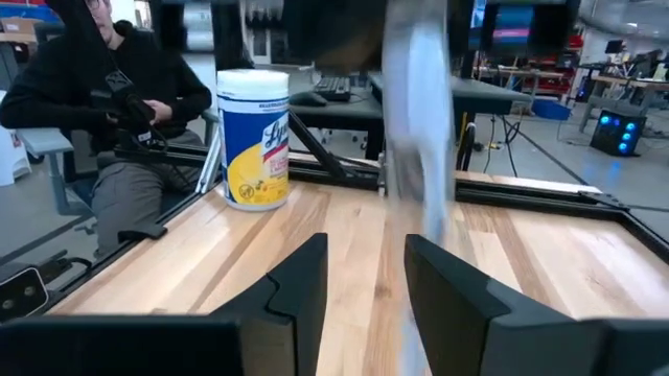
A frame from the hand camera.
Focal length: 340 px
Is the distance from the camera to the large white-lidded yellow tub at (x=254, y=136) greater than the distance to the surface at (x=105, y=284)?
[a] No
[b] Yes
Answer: b
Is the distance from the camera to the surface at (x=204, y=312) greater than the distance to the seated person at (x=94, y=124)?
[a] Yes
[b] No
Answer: b
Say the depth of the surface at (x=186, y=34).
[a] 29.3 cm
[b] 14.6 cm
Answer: b
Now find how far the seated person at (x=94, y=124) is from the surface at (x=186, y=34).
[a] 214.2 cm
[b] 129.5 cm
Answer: b
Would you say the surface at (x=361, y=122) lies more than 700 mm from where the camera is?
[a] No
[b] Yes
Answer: b
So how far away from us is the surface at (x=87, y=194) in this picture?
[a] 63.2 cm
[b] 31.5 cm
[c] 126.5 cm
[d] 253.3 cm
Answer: c
